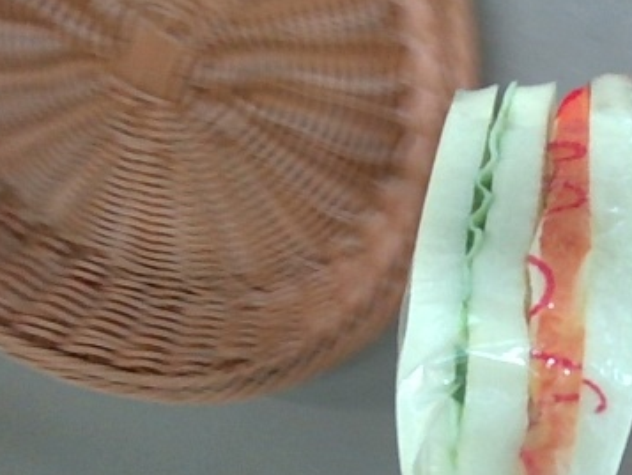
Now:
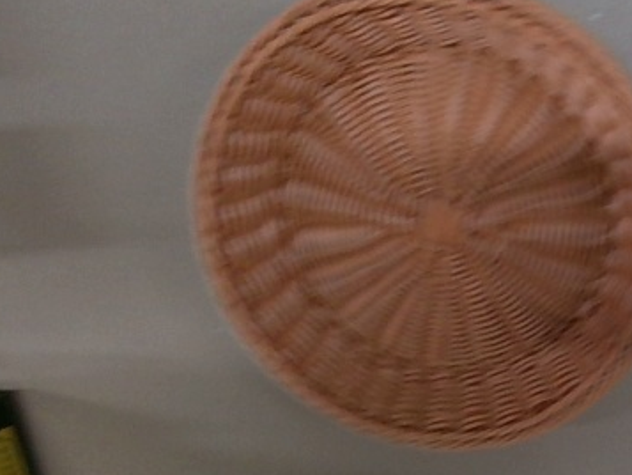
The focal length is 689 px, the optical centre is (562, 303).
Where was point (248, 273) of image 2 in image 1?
out of view
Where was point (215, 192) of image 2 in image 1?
out of view
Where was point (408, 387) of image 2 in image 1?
[64, 283]
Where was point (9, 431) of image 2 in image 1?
out of view
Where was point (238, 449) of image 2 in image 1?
out of view
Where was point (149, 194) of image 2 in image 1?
out of view
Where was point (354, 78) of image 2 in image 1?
out of view
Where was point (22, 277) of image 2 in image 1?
out of view
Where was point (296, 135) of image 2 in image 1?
out of view
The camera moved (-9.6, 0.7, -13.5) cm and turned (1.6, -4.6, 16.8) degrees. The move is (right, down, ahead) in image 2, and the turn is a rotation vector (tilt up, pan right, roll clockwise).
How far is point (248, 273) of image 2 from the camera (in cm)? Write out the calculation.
Same point in image 1: out of view, so can't triangulate
Depth by eye ≈ 44.1 cm
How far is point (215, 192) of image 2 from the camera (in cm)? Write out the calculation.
Same point in image 1: out of view, so can't triangulate
Depth by eye ≈ 41.0 cm
